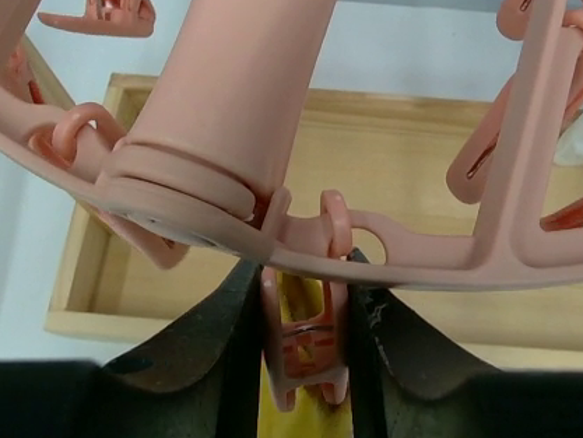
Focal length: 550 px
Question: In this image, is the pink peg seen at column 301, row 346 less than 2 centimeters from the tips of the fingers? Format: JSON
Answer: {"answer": false}

